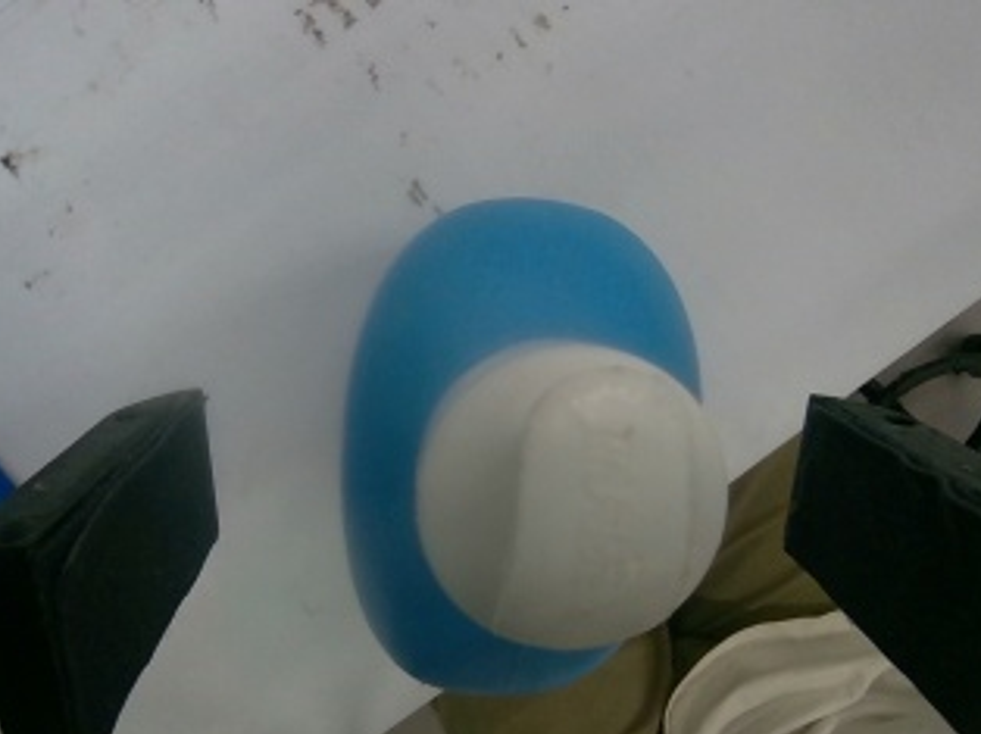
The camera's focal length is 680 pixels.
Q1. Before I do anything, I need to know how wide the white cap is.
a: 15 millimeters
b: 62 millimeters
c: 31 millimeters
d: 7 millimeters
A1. c

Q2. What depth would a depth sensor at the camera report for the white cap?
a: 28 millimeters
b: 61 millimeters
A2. b

